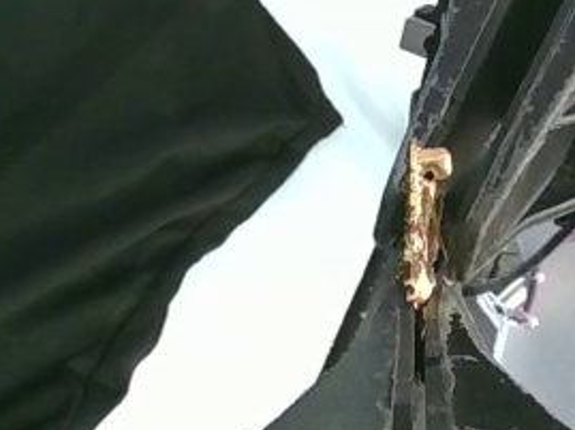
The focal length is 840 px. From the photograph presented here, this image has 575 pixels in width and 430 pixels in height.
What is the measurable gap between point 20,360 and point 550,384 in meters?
0.44

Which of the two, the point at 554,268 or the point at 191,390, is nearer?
the point at 191,390

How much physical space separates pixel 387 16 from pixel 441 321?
0.51 meters

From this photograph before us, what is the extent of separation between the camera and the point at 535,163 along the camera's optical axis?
0.16 metres

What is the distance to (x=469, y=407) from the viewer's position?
90 mm

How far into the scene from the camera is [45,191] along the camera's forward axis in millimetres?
315

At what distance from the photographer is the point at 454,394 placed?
9.4 centimetres

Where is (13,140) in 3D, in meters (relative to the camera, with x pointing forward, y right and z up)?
(0.317, -0.095, 0.027)

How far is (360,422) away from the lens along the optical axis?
87mm

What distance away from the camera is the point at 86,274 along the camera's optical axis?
12.36 inches

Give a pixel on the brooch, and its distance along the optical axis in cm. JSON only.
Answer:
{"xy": [424, 225], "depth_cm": 14.0}

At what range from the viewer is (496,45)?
0.17 meters

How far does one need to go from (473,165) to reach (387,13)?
0.46 metres

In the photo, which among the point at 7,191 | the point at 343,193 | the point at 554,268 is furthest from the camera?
the point at 554,268

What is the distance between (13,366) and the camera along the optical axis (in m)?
0.28

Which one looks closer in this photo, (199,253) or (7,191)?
(7,191)

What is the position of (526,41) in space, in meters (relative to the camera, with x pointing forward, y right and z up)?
(0.173, 0.051, 0.037)

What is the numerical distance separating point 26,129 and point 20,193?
0.092ft
